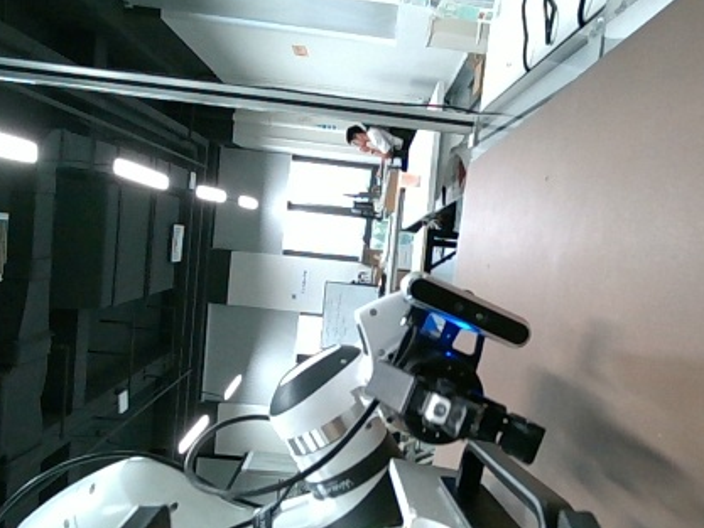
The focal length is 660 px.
> Estimate the camera's range to the spot at (x=510, y=427). Use a full sentence.
The spot at (x=510, y=427) has a depth from the camera of 435 mm.
> Camera-to-spot at (x=483, y=103) range? Use a full sentence.
Looking through the camera, the spot at (x=483, y=103) is about 1324 mm away.
> What depth does the camera see the spot at (x=586, y=341) at? Use a full sentence.
The spot at (x=586, y=341) appears at a camera distance of 572 mm.
> How far from the camera would you say the spot at (x=308, y=393) is? Tell me briefly.
The depth of the spot at (x=308, y=393) is 570 mm.
